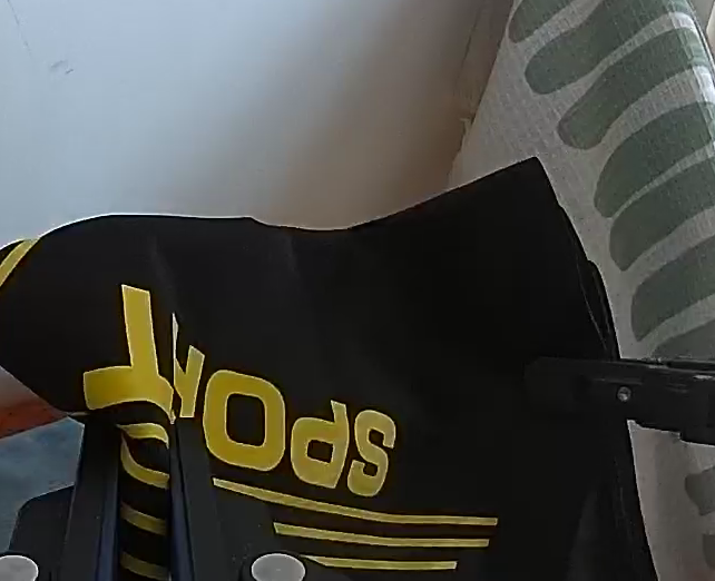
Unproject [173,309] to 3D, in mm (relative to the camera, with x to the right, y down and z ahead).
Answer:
(-36, 4, 130)

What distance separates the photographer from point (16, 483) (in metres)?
0.21

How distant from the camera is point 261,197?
348 mm

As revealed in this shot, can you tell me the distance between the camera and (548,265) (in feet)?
0.69

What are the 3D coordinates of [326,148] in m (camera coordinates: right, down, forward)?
(-0.015, -0.077, 0.374)

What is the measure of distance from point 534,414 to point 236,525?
0.13 meters

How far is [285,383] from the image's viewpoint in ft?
0.49

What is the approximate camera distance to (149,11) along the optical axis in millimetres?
230

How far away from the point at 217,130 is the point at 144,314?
194mm

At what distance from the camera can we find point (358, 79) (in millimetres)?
364

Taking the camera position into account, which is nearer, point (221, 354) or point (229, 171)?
point (221, 354)

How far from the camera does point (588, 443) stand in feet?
0.67

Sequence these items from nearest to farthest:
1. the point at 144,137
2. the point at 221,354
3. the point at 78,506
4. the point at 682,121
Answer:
the point at 78,506, the point at 221,354, the point at 144,137, the point at 682,121

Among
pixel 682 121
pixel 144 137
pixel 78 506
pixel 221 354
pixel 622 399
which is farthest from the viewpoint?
pixel 682 121

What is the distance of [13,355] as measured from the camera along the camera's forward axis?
10.7 cm

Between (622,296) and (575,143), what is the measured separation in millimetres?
93

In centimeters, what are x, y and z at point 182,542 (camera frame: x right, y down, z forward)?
(-2.0, 3.2, 8.0)

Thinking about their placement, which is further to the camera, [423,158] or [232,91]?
[423,158]

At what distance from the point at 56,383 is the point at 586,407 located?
0.525 feet

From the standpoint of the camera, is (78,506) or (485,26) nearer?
(78,506)

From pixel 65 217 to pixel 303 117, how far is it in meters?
0.14

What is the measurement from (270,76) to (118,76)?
8.7 centimetres

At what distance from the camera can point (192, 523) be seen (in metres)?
0.08
